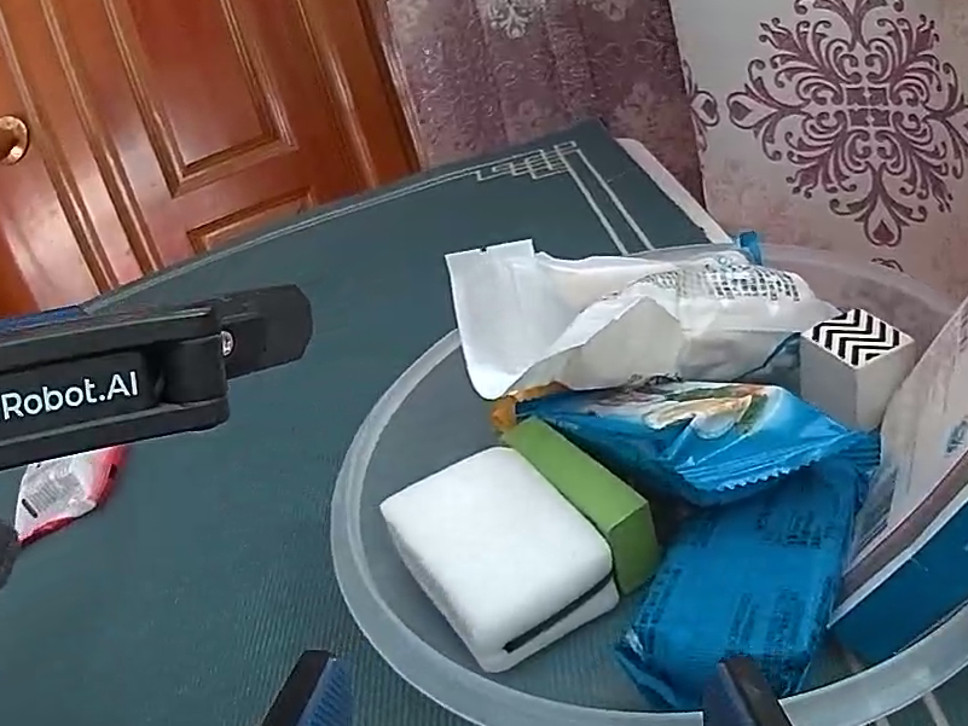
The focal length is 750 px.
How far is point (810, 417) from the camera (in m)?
0.189
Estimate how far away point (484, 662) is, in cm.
19.0
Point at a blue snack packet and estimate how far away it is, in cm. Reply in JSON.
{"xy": [705, 445], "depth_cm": 18.6}
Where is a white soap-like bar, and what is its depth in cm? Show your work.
Pixel: (497, 549)
Endpoints: (428, 595), (575, 509)
Apparent span = sqrt((575 - 428)^2 + (595 - 509)^2) = 170 px
Actual span: about 4.6 cm
Depth = focal length * actual span / apparent span = 750 * 4.6 / 170 = 20.3 cm
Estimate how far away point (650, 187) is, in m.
0.457
